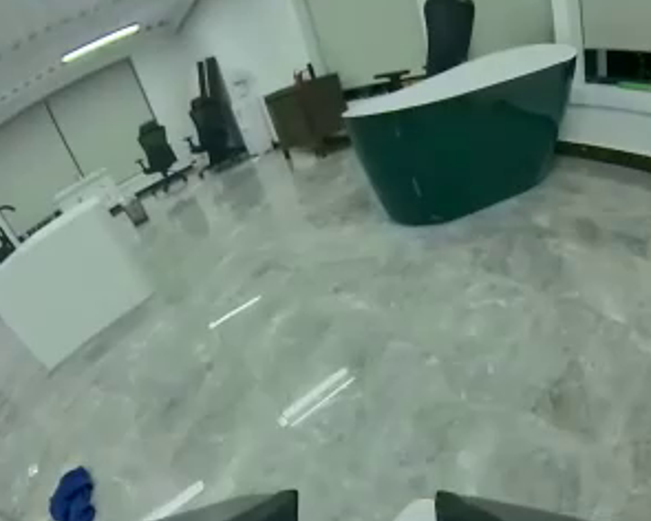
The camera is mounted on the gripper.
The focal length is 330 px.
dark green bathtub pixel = (x=462, y=131)
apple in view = no
